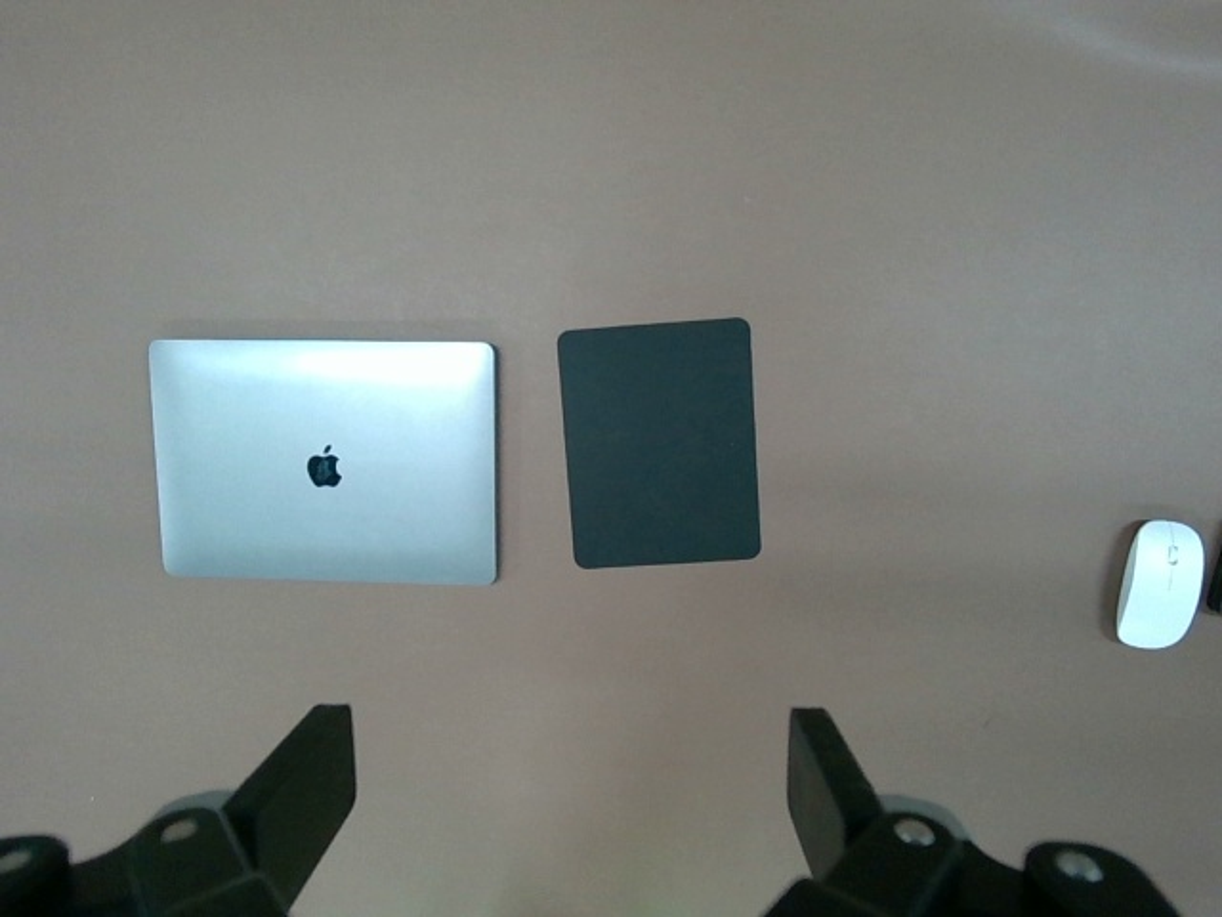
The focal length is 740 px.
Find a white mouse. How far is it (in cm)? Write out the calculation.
Pixel: (1165, 572)
Endpoints: (1149, 648), (1174, 522)
Apparent size = sqrt((1174 - 1149)**2 + (648 - 522)**2) = 128 px
Real size ~ 10.9 cm
Distance = focal length * real size / apparent size = 740 * 10.9 / 128 = 63.0 cm
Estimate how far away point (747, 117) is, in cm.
60.5
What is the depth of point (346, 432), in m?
0.640
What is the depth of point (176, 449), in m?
0.651
